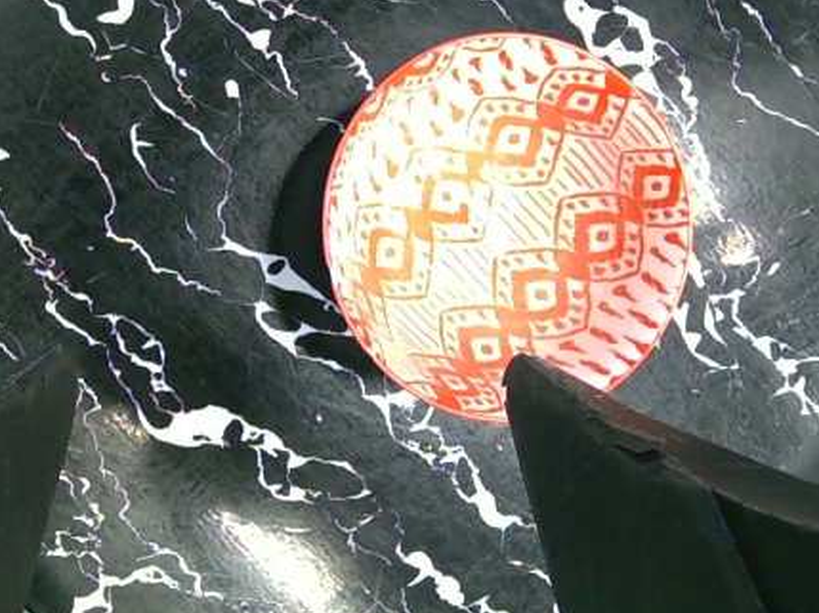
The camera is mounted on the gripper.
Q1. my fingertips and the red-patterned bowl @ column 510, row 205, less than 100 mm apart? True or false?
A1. False

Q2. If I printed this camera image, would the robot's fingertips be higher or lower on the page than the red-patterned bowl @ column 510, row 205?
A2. Lower

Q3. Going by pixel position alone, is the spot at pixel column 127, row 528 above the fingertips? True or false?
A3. False

